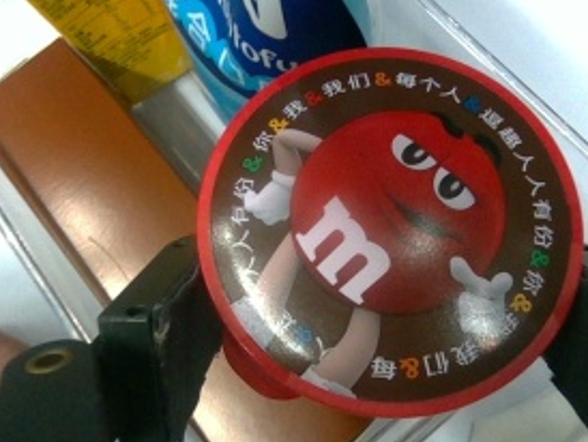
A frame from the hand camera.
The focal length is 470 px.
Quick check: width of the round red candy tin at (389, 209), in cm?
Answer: Around 6.4 cm.
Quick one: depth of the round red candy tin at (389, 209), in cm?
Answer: Around 7.9 cm.
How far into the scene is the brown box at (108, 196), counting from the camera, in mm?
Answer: Around 165 mm.
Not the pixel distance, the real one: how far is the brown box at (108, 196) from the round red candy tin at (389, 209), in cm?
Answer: Around 12.3 cm.
